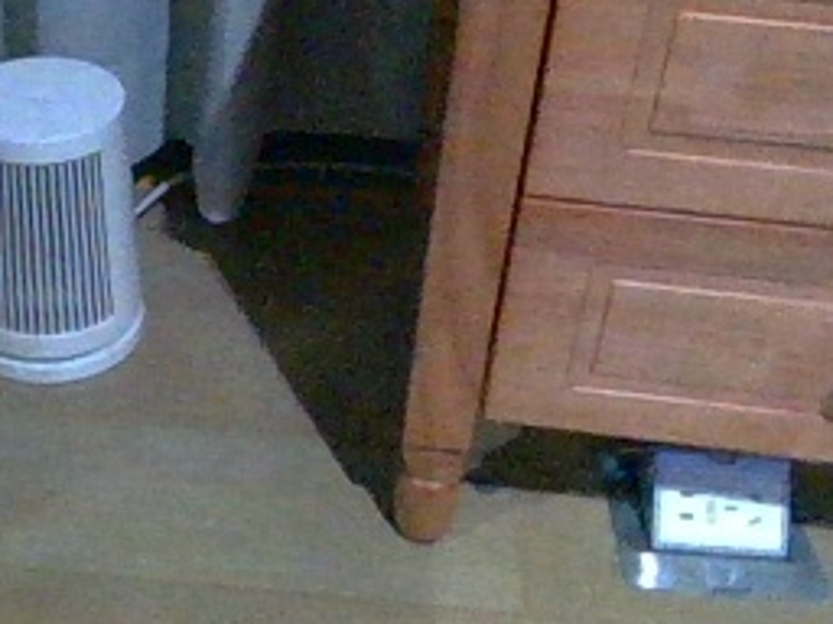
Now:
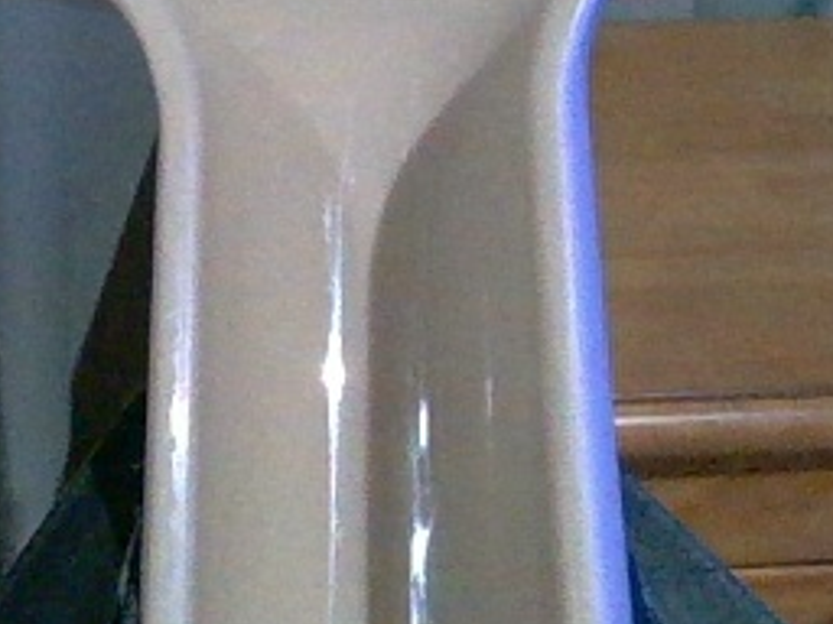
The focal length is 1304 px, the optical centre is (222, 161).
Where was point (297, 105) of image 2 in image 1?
out of view
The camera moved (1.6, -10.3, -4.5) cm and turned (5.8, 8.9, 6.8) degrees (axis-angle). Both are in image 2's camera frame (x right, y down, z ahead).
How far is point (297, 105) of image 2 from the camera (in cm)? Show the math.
Same point in image 1: out of view, so can't triangulate
Estimated depth ~ 10.6 cm
